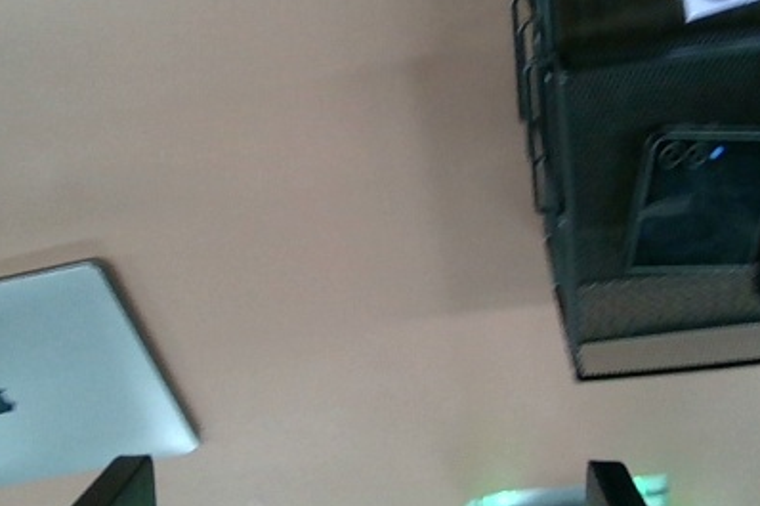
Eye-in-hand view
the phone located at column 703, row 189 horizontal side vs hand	right
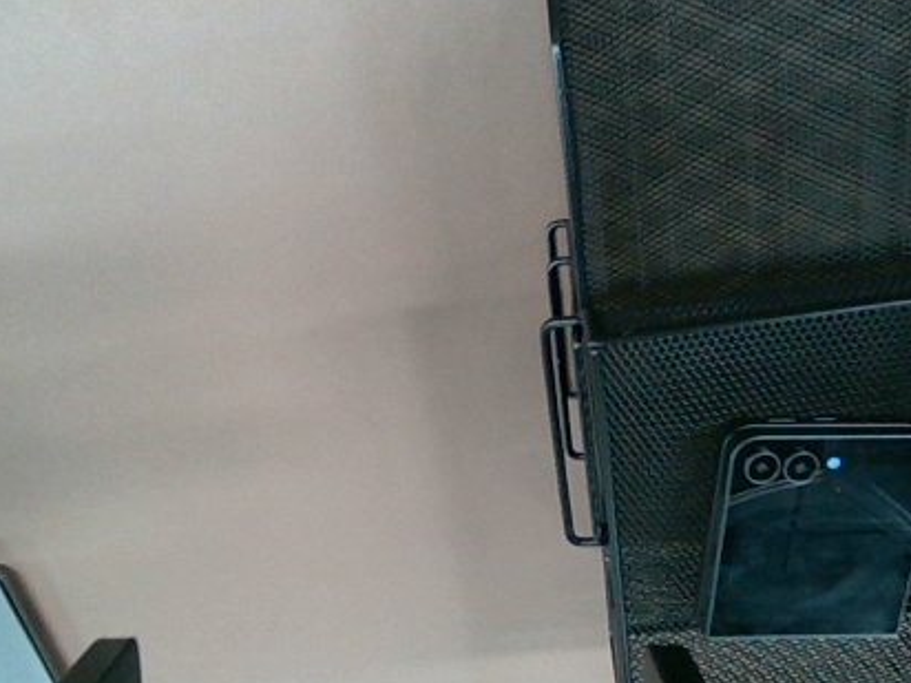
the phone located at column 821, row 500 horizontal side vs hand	right
